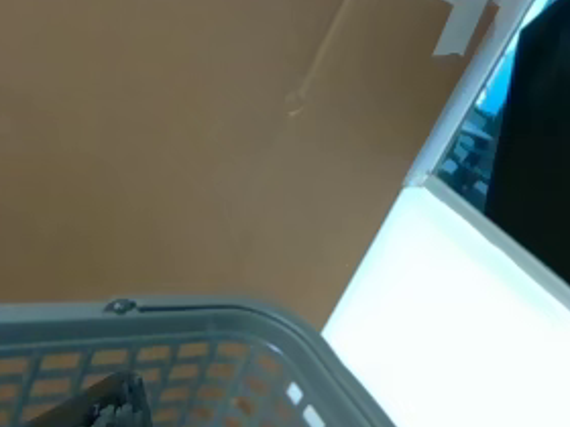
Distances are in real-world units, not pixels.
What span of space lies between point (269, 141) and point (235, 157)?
3.9cm

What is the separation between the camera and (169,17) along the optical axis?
21.70 inches

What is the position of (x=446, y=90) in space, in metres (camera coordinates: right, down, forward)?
(0.195, -0.149, 0.776)

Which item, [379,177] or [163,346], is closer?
[163,346]

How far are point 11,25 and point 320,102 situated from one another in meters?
0.292

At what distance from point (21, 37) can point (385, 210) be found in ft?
1.570

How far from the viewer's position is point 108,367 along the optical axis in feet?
1.775

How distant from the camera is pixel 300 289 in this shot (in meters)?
0.848

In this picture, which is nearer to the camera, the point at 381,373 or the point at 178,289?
the point at 178,289

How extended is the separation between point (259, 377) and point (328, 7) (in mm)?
345

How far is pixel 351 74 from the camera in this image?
682 mm

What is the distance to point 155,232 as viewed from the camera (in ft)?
2.214

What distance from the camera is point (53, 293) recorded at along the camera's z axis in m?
0.655

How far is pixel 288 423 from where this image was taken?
0.583 m

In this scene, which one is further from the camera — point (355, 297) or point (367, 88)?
point (355, 297)

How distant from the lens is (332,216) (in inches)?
31.43

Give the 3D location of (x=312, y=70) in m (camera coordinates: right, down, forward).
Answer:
(0.029, -0.142, 0.656)

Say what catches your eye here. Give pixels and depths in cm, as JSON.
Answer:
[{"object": "cardboard wall", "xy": [70, 55], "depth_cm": 53.1}]
